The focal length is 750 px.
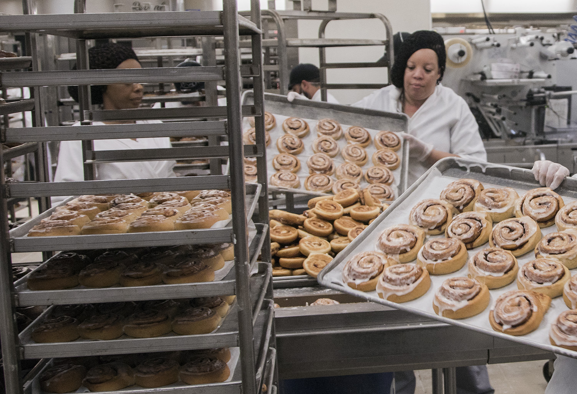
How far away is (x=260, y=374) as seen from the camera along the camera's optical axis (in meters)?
1.72

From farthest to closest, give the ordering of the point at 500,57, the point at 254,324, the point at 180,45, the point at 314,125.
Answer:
the point at 180,45, the point at 500,57, the point at 314,125, the point at 254,324

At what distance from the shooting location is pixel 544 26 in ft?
29.0

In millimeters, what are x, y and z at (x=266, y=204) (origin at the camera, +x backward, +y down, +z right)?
(-2321, 24, -64)

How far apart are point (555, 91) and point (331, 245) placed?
3627 millimetres

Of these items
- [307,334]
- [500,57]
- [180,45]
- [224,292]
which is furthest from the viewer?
[180,45]

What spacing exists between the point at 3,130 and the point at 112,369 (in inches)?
21.5

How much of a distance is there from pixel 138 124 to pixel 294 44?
258cm

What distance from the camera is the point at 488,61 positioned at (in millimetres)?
5541

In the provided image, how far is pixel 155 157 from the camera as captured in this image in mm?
1901

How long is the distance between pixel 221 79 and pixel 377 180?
1.62 metres

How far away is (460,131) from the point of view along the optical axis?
11.3ft

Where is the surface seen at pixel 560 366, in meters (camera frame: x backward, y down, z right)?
(-1.68, 0.39, 0.63)

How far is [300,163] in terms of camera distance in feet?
10.2

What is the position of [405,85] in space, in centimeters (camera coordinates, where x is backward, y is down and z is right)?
(-344, -51, 54)

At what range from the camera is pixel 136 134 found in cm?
147

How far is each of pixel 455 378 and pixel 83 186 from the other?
217 centimetres

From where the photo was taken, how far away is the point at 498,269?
5.44ft

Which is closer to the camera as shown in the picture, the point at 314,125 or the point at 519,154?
the point at 314,125

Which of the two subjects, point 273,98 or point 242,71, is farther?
point 273,98

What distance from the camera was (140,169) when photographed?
3323 mm

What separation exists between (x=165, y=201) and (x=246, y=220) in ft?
1.67

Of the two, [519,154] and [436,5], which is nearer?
[519,154]
